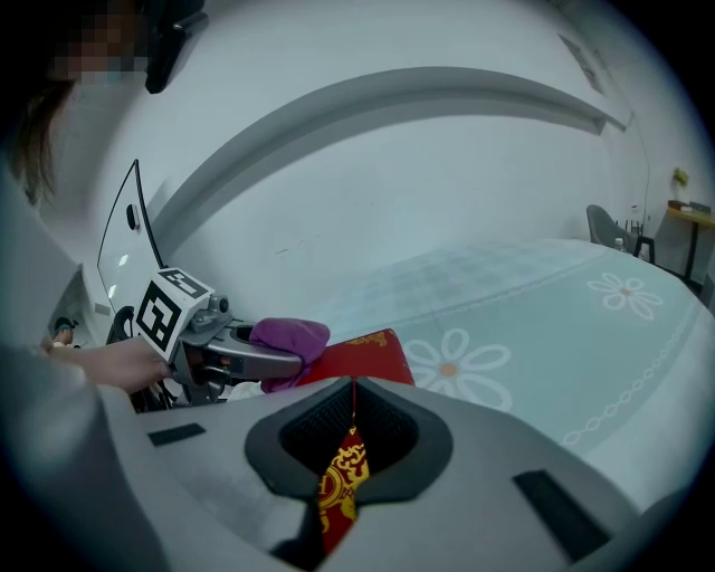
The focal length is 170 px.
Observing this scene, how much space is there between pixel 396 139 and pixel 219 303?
0.814 metres

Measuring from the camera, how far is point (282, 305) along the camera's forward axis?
0.826 metres

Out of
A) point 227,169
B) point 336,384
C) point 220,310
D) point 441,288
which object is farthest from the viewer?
point 227,169

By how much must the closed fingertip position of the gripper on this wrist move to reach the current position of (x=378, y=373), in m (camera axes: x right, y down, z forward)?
(0.028, 0.037, 0.060)

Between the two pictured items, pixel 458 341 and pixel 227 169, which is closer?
pixel 458 341

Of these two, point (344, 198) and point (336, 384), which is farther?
point (344, 198)

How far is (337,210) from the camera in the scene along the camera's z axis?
66.7cm

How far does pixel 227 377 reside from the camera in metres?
0.139

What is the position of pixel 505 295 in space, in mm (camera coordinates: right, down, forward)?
(273, 13, 254)

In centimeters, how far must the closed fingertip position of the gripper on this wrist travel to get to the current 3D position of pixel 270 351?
10.1

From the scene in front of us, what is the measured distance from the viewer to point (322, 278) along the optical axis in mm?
772

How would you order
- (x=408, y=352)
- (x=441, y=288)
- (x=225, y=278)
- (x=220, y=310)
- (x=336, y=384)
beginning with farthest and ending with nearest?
(x=225, y=278) → (x=441, y=288) → (x=408, y=352) → (x=220, y=310) → (x=336, y=384)

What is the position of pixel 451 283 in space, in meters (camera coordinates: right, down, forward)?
(0.228, -0.013, 0.380)

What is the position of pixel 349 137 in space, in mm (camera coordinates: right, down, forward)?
(-37, -623, 559)

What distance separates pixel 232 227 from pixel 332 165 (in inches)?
21.79

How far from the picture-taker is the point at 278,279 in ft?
2.553

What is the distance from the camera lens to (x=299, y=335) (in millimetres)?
180

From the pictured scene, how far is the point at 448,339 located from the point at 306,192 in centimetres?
72.5

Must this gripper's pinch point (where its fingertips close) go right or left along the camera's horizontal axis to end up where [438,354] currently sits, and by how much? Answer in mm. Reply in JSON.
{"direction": "right", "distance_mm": 118}

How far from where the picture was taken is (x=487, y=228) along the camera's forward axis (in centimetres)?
66.2

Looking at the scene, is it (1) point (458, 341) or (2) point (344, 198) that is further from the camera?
(2) point (344, 198)

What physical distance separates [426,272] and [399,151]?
0.523 m

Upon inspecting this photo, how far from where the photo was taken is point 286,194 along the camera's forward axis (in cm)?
64.3

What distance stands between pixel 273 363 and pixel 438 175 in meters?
0.834

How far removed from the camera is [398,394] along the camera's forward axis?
0.259 feet

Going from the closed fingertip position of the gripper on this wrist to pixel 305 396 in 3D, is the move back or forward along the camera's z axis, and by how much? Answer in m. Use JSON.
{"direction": "back", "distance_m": 0.027}

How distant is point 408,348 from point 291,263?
0.669 metres
